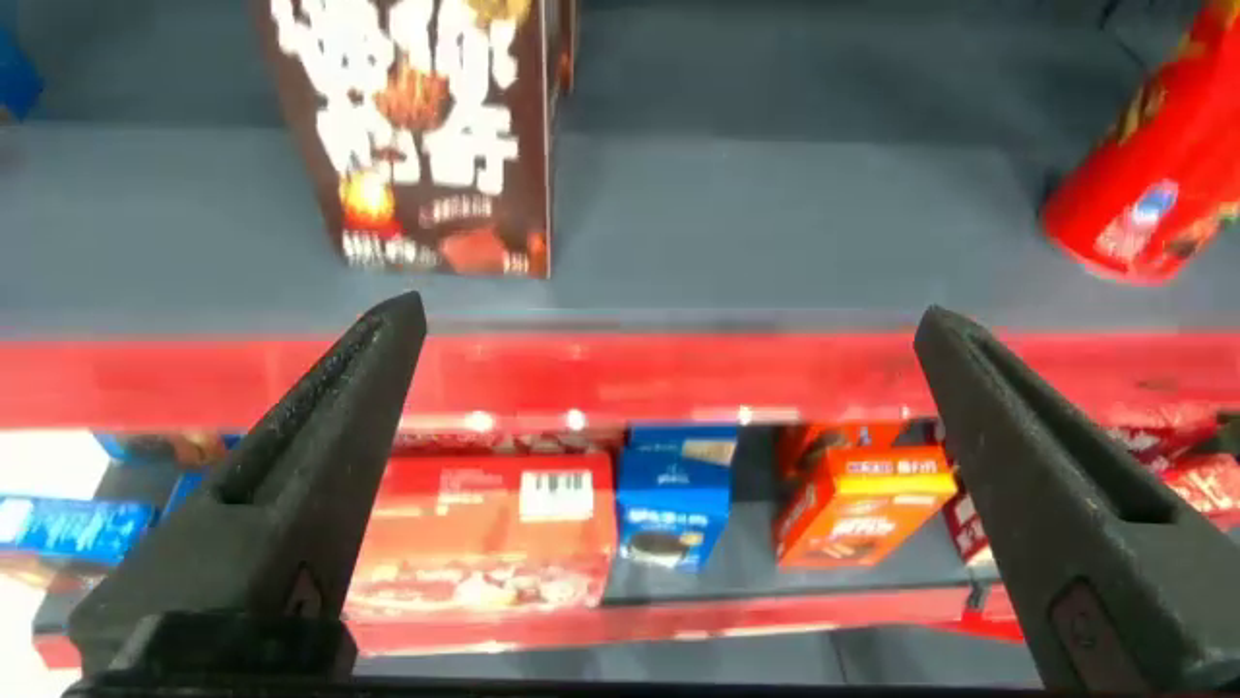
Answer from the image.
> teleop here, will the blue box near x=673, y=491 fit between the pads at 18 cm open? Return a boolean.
True
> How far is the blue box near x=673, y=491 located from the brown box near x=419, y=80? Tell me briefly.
That's roughly 40.8 cm.
